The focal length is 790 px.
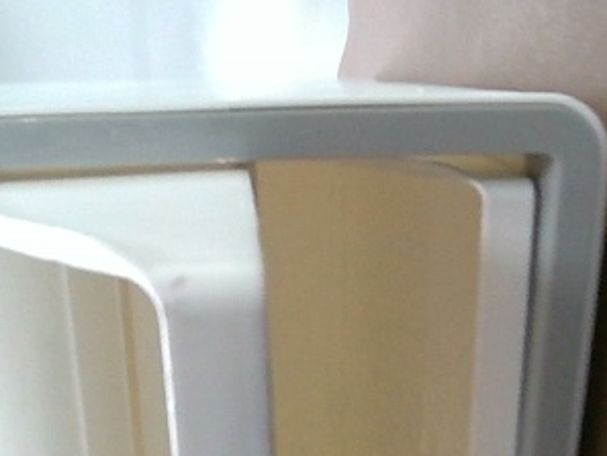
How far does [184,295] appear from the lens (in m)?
0.097

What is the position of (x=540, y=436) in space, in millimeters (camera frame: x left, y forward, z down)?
(-58, 188, 51)

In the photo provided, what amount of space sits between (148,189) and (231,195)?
2.0 cm

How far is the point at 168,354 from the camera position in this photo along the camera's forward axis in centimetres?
9.8

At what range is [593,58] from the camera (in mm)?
203

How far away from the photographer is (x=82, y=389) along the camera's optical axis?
11.05 inches

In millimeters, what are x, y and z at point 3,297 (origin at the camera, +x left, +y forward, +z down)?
(77, 203, 18)

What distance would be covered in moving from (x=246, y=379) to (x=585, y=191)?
108mm

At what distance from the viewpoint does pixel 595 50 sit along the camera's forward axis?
202mm

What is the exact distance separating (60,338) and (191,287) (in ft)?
0.567

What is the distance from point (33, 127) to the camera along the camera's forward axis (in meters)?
0.164

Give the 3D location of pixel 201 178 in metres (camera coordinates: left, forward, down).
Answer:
(0.020, 0.160, -0.009)

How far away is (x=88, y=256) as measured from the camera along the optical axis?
0.117m

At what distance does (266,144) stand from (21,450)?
0.110 m

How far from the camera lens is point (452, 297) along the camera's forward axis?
21.4cm

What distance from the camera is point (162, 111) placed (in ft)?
0.542
